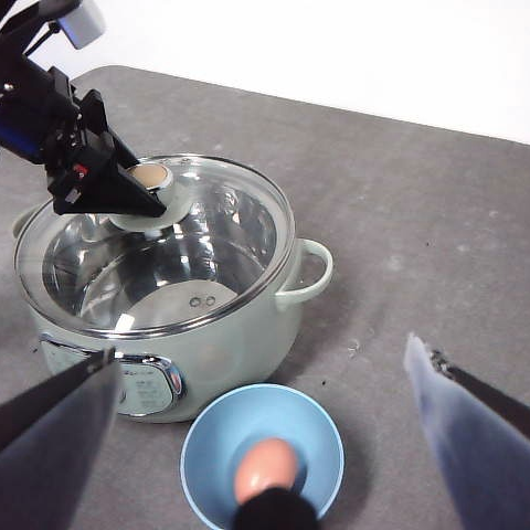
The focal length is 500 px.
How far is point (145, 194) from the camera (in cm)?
38.5
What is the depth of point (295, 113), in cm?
85.7
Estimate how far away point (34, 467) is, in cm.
9.0
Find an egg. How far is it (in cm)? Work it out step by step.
Pixel: (265, 469)
Opposite edges: (234, 477), (297, 457)
Size in the image = √((297 - 234)² + (477 - 457)²) = 66 px
Physical size ≈ 5.1 cm
Distance from the camera = focal length × physical size / size in the image = 500 × 5.1 / 66 = 38.6 cm
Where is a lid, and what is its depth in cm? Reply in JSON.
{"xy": [161, 266], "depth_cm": 52.3}
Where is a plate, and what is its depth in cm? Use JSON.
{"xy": [199, 443], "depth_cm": 38.6}
